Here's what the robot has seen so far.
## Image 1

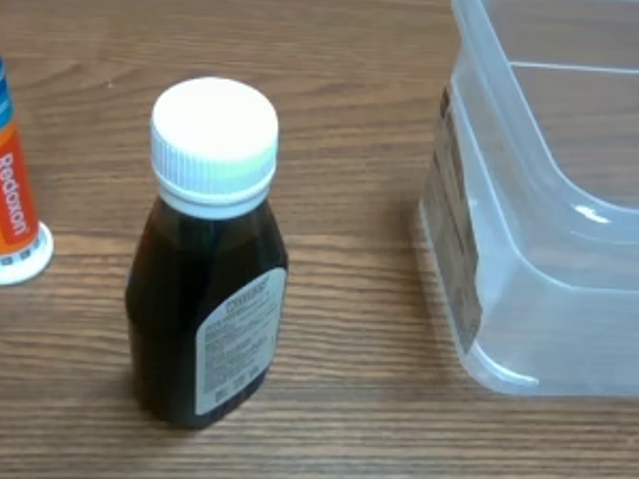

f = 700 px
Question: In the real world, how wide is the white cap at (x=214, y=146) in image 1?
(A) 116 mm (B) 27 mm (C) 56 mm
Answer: (B)

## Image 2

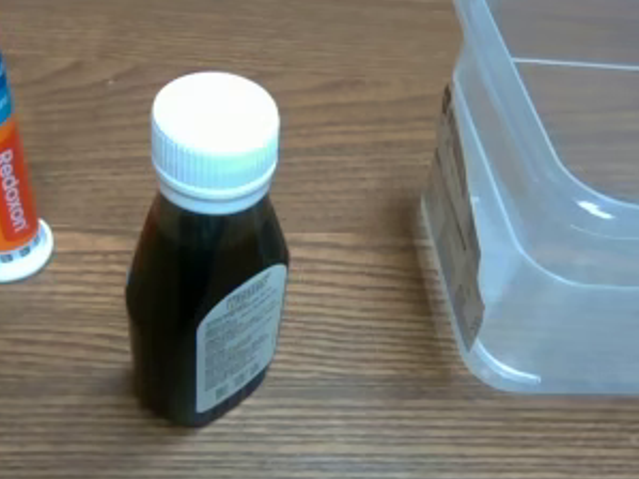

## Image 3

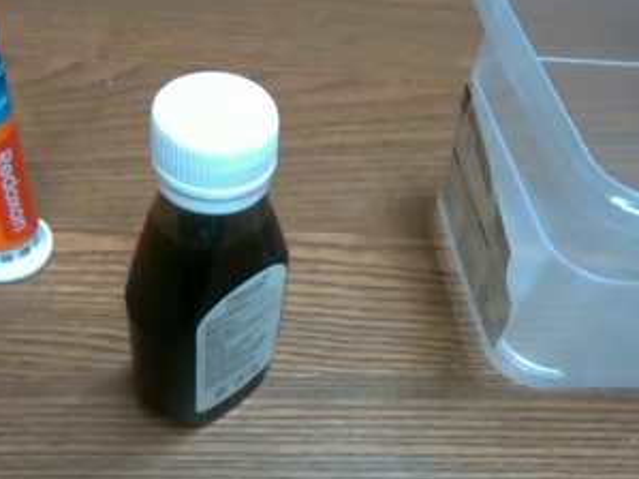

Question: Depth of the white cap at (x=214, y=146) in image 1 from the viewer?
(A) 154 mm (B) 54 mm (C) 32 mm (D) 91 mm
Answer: (A)

